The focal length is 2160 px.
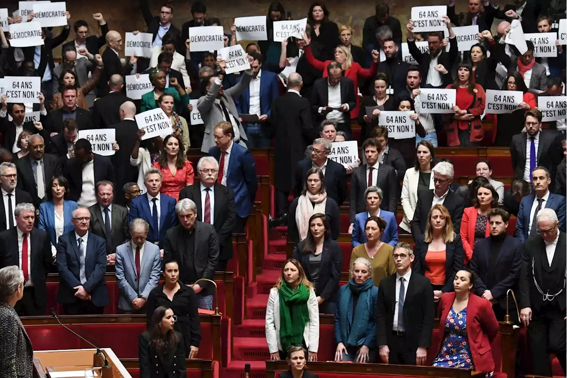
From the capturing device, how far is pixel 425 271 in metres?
15.9

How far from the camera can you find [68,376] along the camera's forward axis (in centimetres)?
1123

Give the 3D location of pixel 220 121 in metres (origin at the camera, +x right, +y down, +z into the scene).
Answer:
(-0.58, -0.62, 20.03)

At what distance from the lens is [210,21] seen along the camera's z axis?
24.0 m

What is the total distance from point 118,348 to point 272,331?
1.19 m

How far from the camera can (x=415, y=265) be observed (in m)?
15.9

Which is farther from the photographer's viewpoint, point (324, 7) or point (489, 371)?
point (324, 7)

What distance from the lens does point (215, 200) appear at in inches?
682

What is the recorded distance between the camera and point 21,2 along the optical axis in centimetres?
2391

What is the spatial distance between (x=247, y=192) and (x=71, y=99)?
8.28 feet

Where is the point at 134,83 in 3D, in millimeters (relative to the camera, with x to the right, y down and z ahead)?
(-1493, -1055, 21719)

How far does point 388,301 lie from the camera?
14937mm

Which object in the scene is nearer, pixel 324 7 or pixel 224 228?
pixel 224 228

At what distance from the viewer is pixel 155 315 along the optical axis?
46.0 feet

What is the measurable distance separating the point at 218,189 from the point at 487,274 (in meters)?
2.55

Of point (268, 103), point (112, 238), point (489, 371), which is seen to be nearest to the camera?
point (489, 371)

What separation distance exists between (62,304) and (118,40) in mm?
7152

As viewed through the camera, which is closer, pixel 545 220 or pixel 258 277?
pixel 545 220

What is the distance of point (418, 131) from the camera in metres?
19.7

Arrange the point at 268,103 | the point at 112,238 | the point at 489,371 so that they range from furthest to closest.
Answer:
the point at 268,103, the point at 112,238, the point at 489,371

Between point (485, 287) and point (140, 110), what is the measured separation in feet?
19.9

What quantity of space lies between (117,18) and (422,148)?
35.5ft

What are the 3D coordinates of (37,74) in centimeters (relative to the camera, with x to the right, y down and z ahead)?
(-263, -122, 2314)
